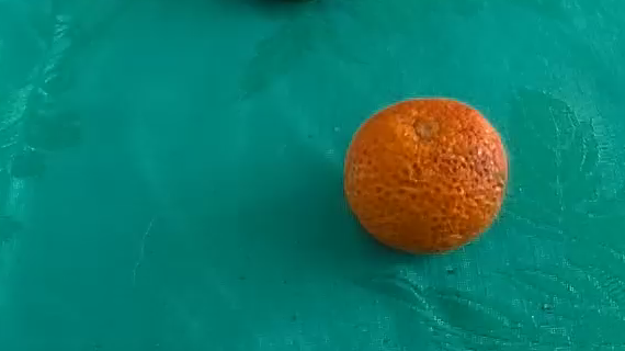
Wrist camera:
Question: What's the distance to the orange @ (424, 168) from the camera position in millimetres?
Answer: approx. 121mm

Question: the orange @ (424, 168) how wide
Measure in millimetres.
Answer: approx. 30mm

